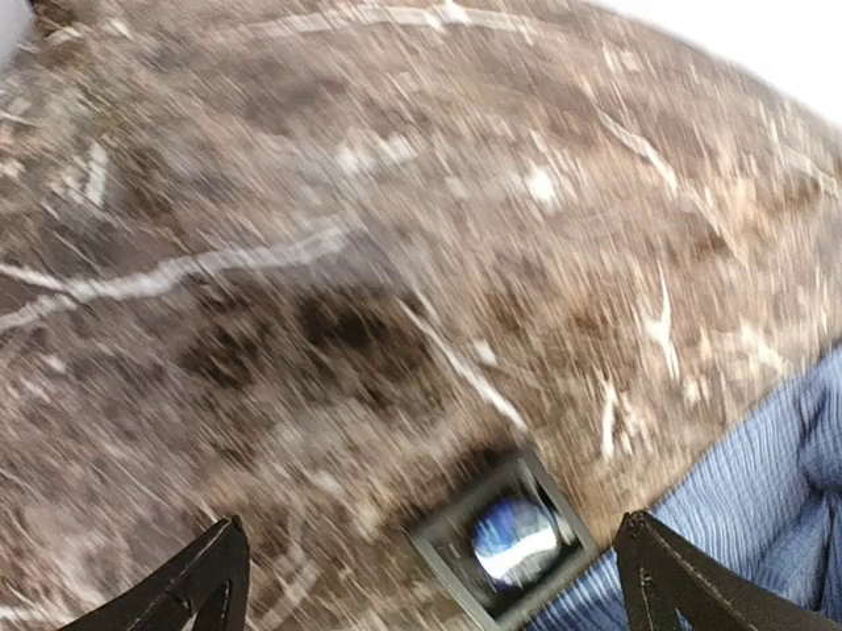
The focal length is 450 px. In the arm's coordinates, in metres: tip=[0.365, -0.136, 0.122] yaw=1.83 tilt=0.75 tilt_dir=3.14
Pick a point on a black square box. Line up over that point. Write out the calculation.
Black square box: pixel (440, 539)
Spot straight below the gripper: (365, 503)
Offset right in the image ≈ 0.031 m
Offset up in the image ≈ -0.015 m
Image right, in the arm's axes = (cos(yaw), sin(yaw)) = (cos(1.83), sin(1.83)) = (-0.256, 0.967)
Image up, in the arm's axes = (-sin(yaw), cos(yaw)) = (-0.967, -0.256)
Move = offset right · image right + offset up · image up = 0.031 · (-0.256, 0.967) + (-0.015) · (-0.967, -0.256) = (0.007, 0.034) m
Target = tip + move = (0.365, -0.136) + (0.007, 0.034) = (0.372, -0.102) m
Length of the move = √(0.007² + 0.034²) = 0.035 m
Lined up to begin with (within 0.02 m)? 0.035 ≥ 0.02, so no
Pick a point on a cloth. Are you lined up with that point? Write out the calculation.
Cloth: pixel (758, 505)
Spot straight below the gripper: (365, 503)
Offset right in the image ≈ 0.268 m
Offset up in the image ≈ -0.037 m
Image right, in the arm's axes = (cos(yaw), sin(yaw)) = (cos(1.83), sin(1.83)) = (-0.256, 0.967)
Image up, in the arm's axes = (-sin(yaw), cos(yaw)) = (-0.967, -0.256)
Move = offset right · image right + offset up · image up = 0.268 · (-0.256, 0.967) + (-0.037) · (-0.967, -0.256) = (-0.033, 0.269) m
Target = tip + move = (0.365, -0.136) + (-0.033, 0.269) = (0.332, 0.133) m
Length of the move = √((-0.033)² + 0.269²) = 0.271 m
Lined up (within 0.02 m)? 0.271 ≥ 0.02, so no
